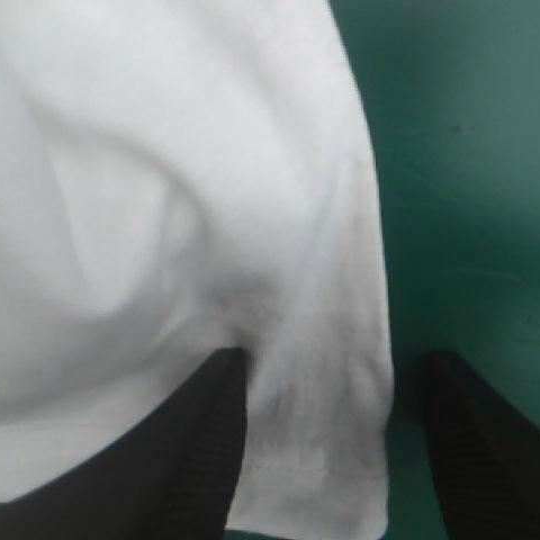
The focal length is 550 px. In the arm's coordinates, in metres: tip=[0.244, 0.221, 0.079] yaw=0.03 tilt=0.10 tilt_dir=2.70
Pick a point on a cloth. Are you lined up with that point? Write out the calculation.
Cloth: at (321, 451)
Going straight down, the gripper lands at: (335, 390)
Offset right in the picture ~ -0.002 m
Offset up in the picture ~ -0.013 m
Picture right, in the arm's axes = (cos(yaw), sin(yaw)) = (cos(0.03), sin(0.03)) = (1.000, 0.030)
Picture up, in the arm's axes = (-sin(yaw), cos(yaw)) = (-0.030, 1.000)
Move = offset right * picture right + offset up * picture up = -0.002 * (1.000, 0.030) + (-0.013) * (-0.030, 1.000) = (-0.002, -0.013) m
Target = tip + move = (0.244, 0.221) + (-0.002, -0.013) = (0.242, 0.208) m
Length of the move = sqrt((-0.002)**2 + (-0.013)**2) = 0.013 m
Lined up (within 0.02 m)? 0.013 < 0.02, so yes
